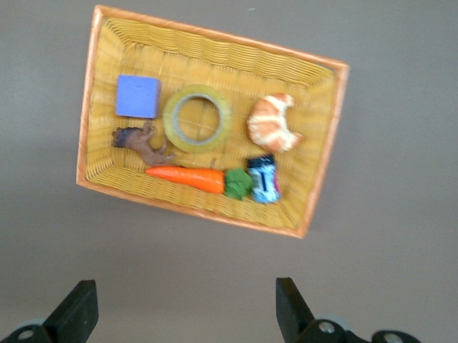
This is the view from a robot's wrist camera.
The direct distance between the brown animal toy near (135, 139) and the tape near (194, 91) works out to 13.0 cm.
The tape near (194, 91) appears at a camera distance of 50.3 cm.
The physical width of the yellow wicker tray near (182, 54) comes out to 39.8 cm.
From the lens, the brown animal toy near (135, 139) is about 52.7 cm away.
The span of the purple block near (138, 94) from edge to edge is 6.5 cm.
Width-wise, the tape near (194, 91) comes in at 11.3 cm.
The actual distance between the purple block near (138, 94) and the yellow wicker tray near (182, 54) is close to 10.9 cm.
